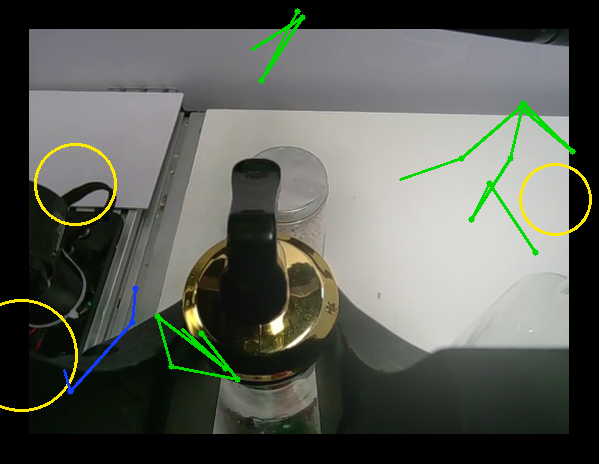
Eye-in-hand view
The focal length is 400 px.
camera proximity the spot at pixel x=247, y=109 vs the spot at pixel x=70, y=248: spot at pixel x=70, y=248
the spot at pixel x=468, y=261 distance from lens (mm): 394
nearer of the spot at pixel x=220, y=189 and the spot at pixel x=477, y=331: spot at pixel x=477, y=331
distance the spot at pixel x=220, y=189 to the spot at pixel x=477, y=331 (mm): 295
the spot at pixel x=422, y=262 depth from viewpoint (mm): 394
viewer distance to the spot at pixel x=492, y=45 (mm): 467
